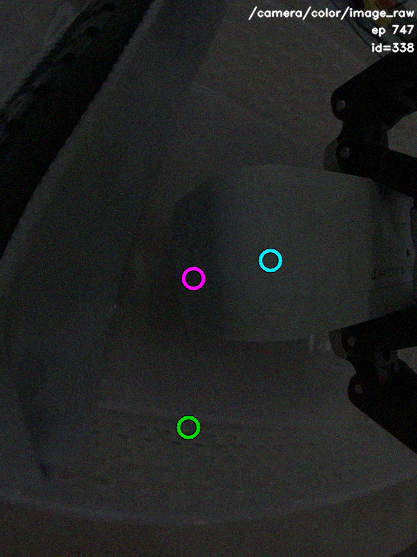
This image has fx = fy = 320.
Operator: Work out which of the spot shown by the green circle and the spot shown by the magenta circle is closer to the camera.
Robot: The spot shown by the magenta circle.
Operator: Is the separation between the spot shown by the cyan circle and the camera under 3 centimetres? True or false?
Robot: False.
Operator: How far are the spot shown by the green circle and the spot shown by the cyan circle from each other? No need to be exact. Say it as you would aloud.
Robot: Eleven centimetres.
